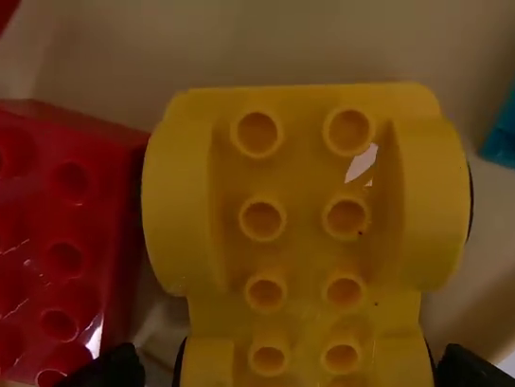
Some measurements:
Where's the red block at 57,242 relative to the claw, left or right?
left
